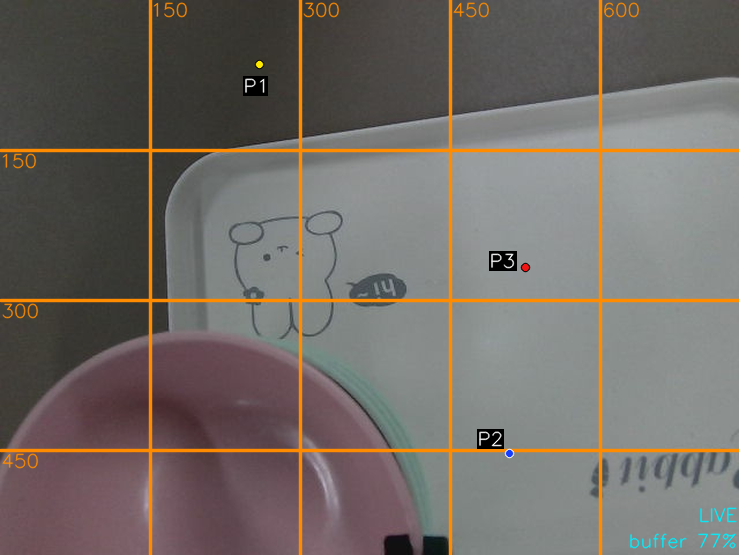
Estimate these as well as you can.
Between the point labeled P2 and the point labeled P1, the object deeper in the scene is the point labeled P1.
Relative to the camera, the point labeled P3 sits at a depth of 25.6 centimeters.
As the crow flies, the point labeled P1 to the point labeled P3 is 17.9 centimeters.
